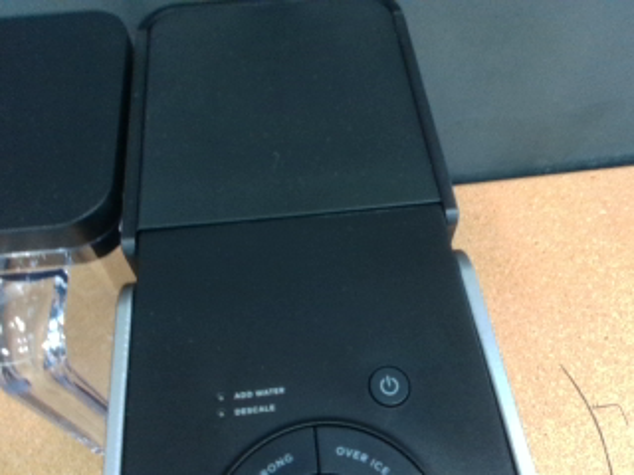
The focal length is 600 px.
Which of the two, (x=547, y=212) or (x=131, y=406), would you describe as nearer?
(x=131, y=406)

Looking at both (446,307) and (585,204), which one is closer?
(446,307)

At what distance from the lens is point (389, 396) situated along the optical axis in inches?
7.07

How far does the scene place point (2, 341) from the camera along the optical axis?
0.229 meters

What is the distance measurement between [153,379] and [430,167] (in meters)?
0.123

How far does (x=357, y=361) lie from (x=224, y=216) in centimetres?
7.1

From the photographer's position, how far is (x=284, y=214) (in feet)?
0.709

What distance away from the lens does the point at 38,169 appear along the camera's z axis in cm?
22.7

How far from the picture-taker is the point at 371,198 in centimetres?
22.0

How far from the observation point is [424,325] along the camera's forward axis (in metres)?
0.192

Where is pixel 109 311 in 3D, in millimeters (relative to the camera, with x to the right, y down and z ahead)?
(-95, 33, 268)

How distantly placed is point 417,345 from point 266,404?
4.9cm

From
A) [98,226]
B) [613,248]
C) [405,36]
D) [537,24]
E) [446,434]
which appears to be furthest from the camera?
[613,248]

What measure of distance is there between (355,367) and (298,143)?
93 mm

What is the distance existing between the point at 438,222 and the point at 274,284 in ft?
0.204

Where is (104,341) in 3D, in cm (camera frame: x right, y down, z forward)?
(-9.7, 4.6, 26.6)

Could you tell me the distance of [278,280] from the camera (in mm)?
201

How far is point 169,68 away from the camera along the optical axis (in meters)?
0.256

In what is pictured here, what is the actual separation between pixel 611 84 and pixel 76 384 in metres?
0.516

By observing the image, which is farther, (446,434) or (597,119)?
(597,119)

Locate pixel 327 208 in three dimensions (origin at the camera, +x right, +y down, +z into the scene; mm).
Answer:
(0, -10, 217)

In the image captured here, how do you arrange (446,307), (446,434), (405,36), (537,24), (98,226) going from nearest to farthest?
(446,434), (446,307), (98,226), (405,36), (537,24)

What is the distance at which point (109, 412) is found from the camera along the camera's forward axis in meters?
0.178
